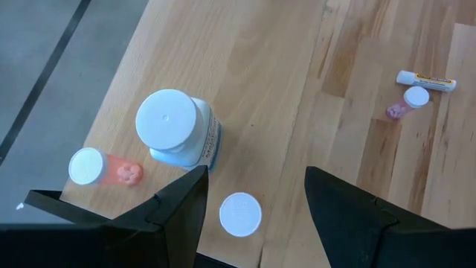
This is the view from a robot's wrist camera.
(1) Would a depth camera at this viewpoint give the white jar at pixel (177, 125) a greater depth reading than the pink vial at pixel (415, 99)?
Solution: no
(2) Suppose the white cap at pixel (240, 208) stays put and the pink vial at pixel (415, 99) gets nudged toward it. Seen from the camera, does the pink vial at pixel (415, 99) slide right or left?
Solution: left
(3) For an observer way out past the white cap at pixel (240, 208) and the pink vial at pixel (415, 99), facing the camera, which would be the background object, the white cap at pixel (240, 208) or the pink vial at pixel (415, 99)?
Solution: the white cap
(4) Which has fewer pixel columns between it and the image's right edge: the pink vial at pixel (415, 99) or the white cap at pixel (240, 208)?
Solution: the pink vial
(5) If the screen darkens row by row starting at the bottom, which of the white cap at pixel (240, 208) or the pink vial at pixel (415, 99) goes dark first?
Solution: the white cap
